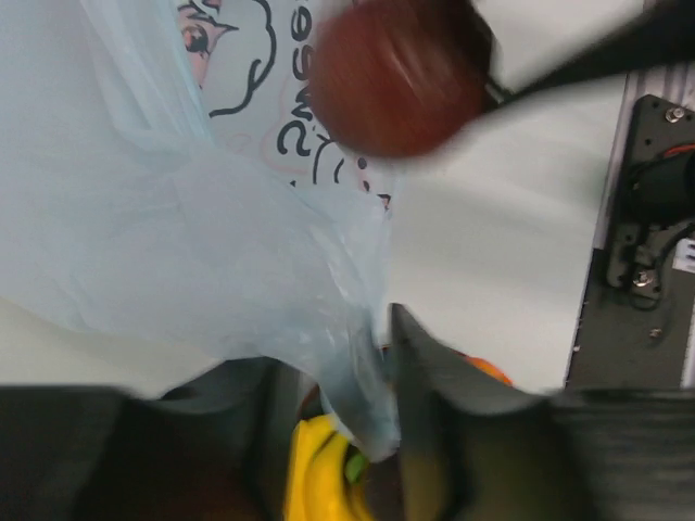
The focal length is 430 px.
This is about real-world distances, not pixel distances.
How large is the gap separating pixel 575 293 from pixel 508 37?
0.257 meters

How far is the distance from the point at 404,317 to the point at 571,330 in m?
0.337

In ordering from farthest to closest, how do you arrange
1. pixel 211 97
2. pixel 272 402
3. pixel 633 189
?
pixel 633 189 → pixel 211 97 → pixel 272 402

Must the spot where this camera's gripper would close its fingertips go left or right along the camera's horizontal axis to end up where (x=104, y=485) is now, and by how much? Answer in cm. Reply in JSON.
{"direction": "left", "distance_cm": 1.9}

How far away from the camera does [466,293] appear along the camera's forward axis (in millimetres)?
386

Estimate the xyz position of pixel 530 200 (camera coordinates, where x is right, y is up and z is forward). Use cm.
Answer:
(17.1, 6.1, 40.3)

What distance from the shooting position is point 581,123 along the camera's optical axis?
418mm

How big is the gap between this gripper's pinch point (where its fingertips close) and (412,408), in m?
0.057

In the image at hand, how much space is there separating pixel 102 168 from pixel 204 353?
0.542 feet

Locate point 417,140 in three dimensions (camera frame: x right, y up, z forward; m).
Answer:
(0.019, 0.035, 0.121)

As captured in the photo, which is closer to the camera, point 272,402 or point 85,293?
point 272,402

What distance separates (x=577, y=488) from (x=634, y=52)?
116mm

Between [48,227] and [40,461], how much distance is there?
1.171ft

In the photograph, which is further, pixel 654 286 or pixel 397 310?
pixel 654 286

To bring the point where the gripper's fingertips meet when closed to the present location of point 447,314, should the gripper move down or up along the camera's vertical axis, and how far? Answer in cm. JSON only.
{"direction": "down", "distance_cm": 2.8}

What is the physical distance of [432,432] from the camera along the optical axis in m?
0.073

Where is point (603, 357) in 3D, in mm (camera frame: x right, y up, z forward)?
(242, -90, 404)

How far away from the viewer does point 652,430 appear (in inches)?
1.29

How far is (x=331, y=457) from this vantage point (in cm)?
28.7

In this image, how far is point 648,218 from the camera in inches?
15.79

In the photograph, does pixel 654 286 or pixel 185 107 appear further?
pixel 654 286

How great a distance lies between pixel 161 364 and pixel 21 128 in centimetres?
21.4

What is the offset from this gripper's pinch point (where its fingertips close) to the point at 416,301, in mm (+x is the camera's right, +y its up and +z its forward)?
(60, -15, 228)

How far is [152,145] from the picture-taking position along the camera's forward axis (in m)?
0.332

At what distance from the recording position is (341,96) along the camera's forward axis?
0.125 m

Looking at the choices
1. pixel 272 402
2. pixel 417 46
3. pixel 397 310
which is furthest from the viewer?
pixel 397 310

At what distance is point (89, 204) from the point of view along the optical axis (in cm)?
32.1
